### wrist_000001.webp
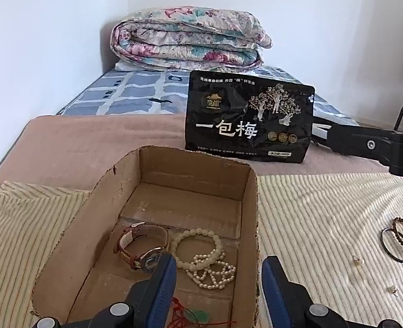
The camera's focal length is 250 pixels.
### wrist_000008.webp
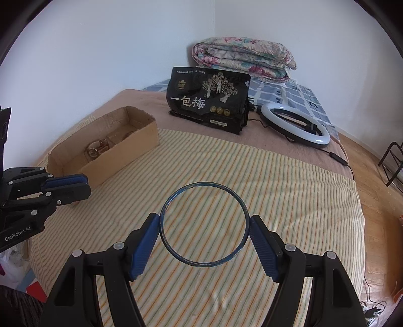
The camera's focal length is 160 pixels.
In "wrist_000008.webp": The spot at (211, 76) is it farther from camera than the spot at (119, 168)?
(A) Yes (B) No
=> (A) Yes
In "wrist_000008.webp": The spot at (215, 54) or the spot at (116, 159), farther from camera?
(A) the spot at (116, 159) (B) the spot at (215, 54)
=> (B) the spot at (215, 54)
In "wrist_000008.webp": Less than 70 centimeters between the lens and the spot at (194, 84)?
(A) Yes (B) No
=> (A) Yes
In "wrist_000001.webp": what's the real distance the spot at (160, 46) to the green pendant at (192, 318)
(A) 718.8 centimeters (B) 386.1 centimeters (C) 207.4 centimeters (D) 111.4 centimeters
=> (D) 111.4 centimeters
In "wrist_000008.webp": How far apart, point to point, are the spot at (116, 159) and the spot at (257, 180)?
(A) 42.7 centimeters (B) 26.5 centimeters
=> (B) 26.5 centimeters
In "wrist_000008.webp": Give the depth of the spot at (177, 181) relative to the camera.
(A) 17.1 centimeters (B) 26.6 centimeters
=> (B) 26.6 centimeters
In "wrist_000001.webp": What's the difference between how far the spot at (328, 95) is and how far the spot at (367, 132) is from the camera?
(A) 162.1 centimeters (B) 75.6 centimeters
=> (A) 162.1 centimeters
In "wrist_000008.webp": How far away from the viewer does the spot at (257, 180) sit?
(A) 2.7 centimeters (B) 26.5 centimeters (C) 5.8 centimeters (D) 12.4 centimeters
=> (B) 26.5 centimeters
